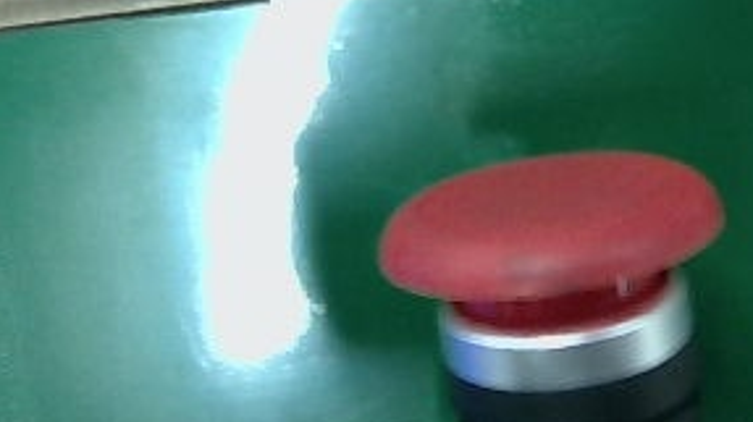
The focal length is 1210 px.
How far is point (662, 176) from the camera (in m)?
0.151
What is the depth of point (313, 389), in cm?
18.2
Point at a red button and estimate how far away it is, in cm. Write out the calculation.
Position in the image: (533, 229)
Opposite edges: (383, 232), (721, 221)
Size in the image = √((721 − 383)² + (232 − 221)²) = 338 px
Actual size ≈ 4.1 cm
Depth = focal length × actual size / size in the image = 1210 × 4.1 / 338 = 14.7 cm
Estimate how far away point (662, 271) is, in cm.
14.8
